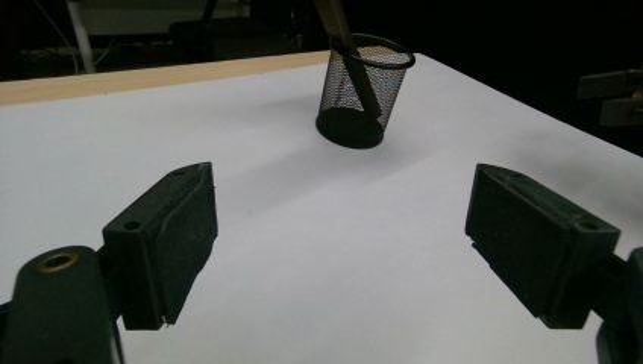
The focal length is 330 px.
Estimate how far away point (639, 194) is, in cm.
41.1
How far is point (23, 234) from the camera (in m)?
0.216
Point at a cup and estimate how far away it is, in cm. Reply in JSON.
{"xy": [363, 91], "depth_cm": 32.7}
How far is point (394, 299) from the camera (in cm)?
23.2
